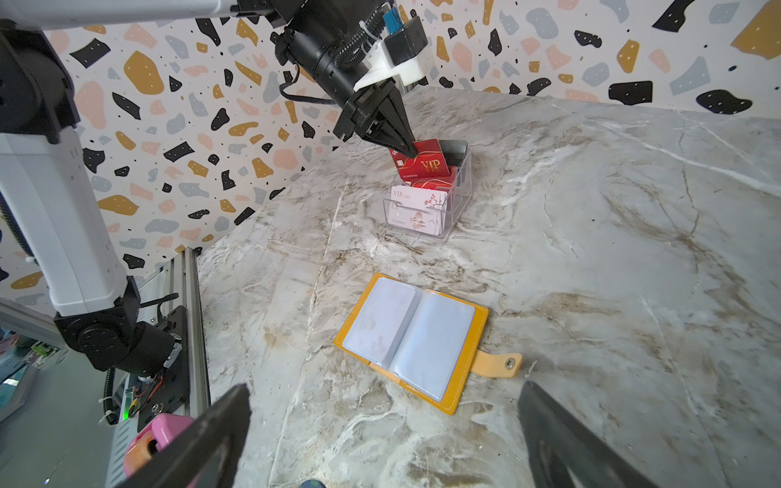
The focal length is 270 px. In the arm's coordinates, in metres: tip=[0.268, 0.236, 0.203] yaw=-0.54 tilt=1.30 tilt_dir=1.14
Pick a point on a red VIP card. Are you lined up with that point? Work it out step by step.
Red VIP card: at (427, 165)
Going straight down, the gripper lands at: (466, 480)
Gap right in the picture ≈ 0.028 m, after correcting for the viewing angle (in raw pixels, the point is left of the landing spot)
Gap up in the picture ≈ 0.314 m
Picture right, in the arm's axes = (cos(yaw), sin(yaw)) = (cos(-0.54), sin(-0.54)) = (0.858, -0.514)
Picture up, in the arm's axes = (-sin(yaw), cos(yaw)) = (0.514, 0.858)
Move = gap right * picture right + gap up * picture up = 0.028 * (0.858, -0.514) + 0.314 * (0.514, 0.858) = (0.185, 0.255) m
New position = tip + move = (0.268, 0.236) + (0.185, 0.255) = (0.453, 0.491) m
Length of the move = sqrt(0.185^2 + 0.255^2) = 0.315 m
Lined up (within 0.02 m)? 0.315 >= 0.02, so no
